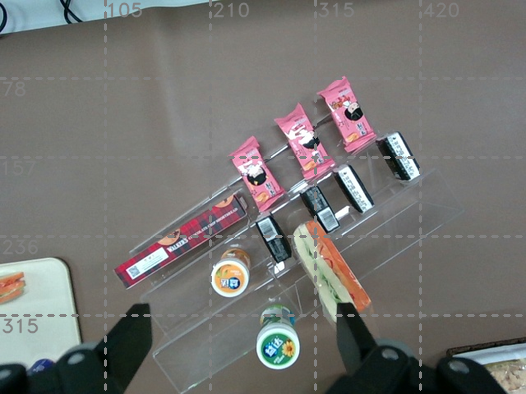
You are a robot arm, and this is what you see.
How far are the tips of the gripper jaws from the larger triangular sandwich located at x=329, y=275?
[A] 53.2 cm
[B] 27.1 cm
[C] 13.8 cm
B
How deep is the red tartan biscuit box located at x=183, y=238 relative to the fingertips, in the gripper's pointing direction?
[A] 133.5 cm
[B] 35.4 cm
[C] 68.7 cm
B
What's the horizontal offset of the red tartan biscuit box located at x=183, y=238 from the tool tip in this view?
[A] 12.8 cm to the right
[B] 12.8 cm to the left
B
